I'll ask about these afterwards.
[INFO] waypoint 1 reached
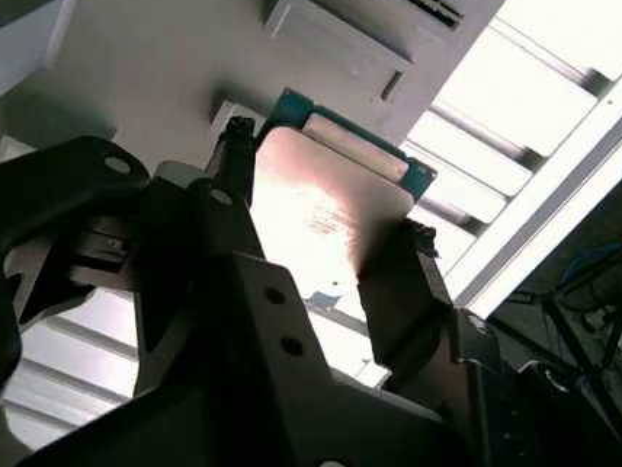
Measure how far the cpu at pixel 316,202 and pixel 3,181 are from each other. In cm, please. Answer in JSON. {"result_cm": 7.7}
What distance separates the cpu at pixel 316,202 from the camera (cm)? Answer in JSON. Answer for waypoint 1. {"result_cm": 14.6}
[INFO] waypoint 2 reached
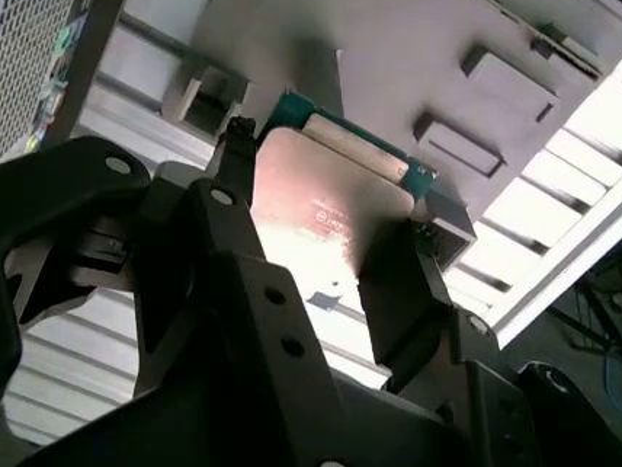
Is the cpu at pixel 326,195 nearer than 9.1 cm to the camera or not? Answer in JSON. {"result": false}
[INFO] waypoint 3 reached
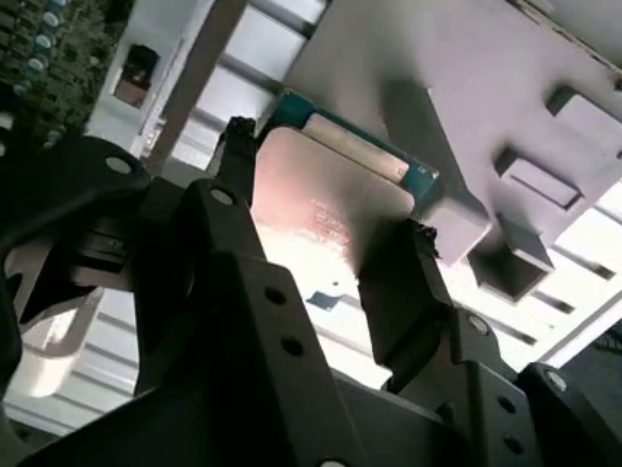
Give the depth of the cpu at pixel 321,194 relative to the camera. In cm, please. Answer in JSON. {"result_cm": 14.5}
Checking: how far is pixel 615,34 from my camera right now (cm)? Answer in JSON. {"result_cm": 33.1}
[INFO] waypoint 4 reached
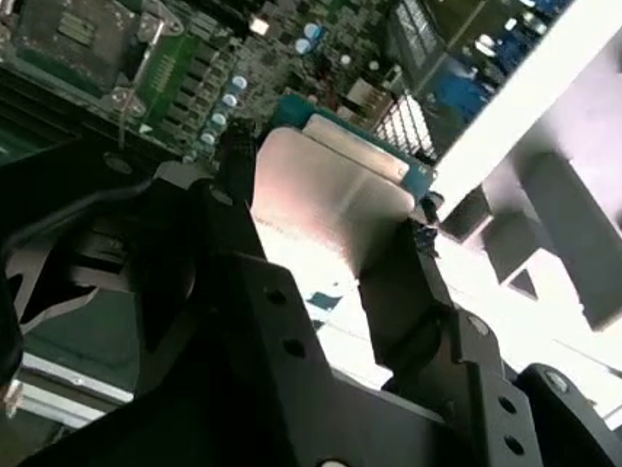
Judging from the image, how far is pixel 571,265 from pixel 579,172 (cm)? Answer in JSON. {"result_cm": 9.7}
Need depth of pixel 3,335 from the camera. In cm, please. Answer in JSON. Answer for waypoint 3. {"result_cm": 6.4}
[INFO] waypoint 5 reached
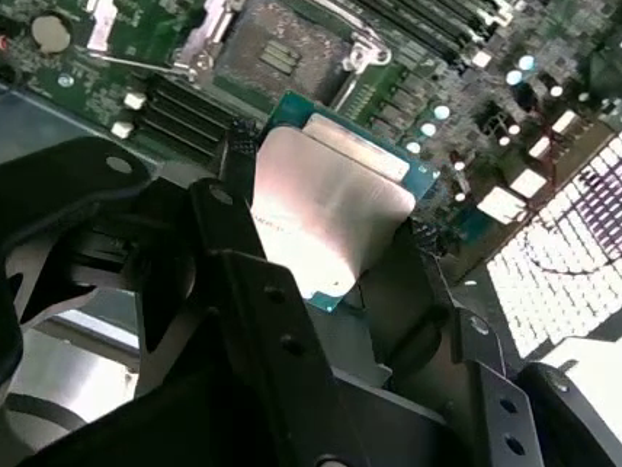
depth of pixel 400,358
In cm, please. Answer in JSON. {"result_cm": 13.0}
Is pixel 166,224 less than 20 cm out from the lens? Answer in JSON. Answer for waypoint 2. {"result": true}
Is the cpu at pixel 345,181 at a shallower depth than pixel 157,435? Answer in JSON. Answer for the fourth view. {"result": false}
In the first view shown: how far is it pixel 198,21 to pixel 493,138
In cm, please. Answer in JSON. {"result_cm": 13.5}
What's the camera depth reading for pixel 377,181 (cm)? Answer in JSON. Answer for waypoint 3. {"result_cm": 14.4}
